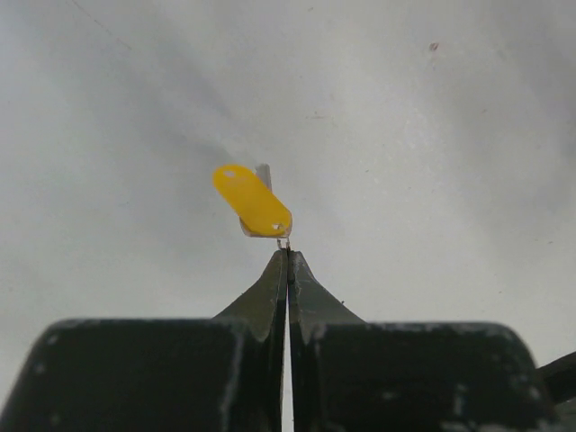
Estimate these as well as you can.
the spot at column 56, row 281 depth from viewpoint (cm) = 24.0
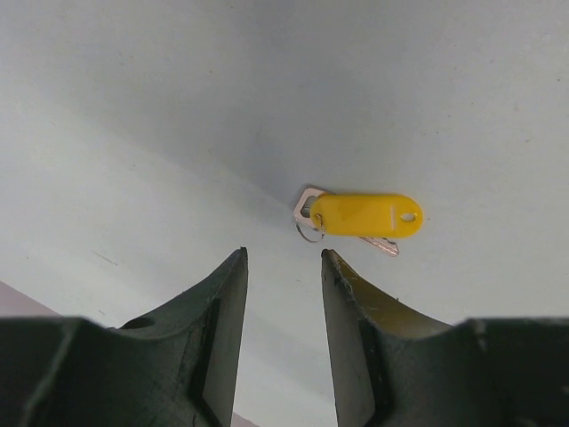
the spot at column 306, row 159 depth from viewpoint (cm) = 14.4
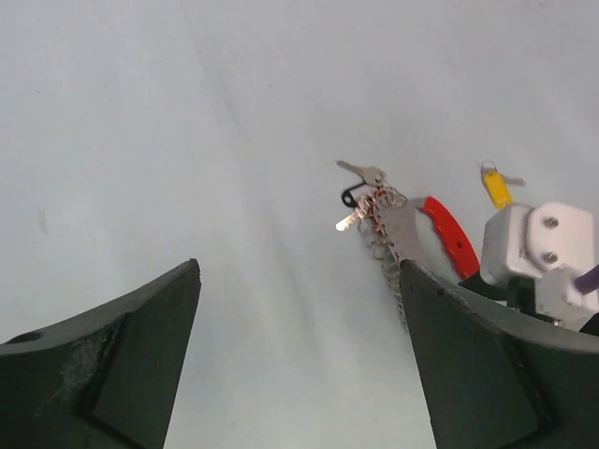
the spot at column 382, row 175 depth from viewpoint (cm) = 39.2
